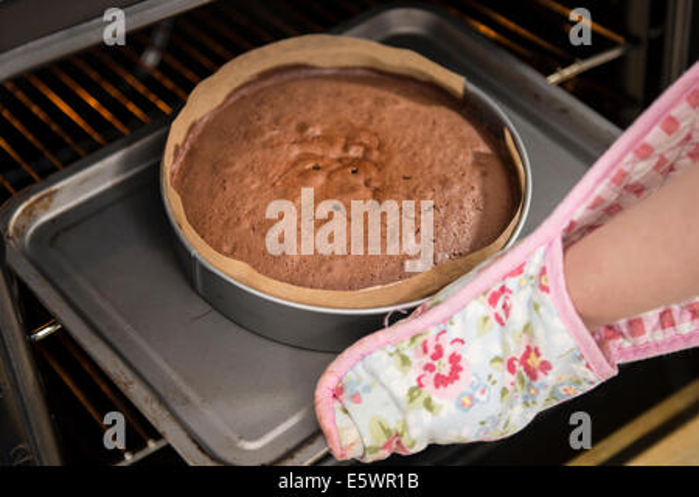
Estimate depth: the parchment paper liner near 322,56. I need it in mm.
880

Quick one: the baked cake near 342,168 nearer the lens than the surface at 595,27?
yes

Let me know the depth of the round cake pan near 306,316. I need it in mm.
760

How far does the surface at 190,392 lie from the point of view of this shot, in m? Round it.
0.77

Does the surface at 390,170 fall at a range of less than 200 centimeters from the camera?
yes

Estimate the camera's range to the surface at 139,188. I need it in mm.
873

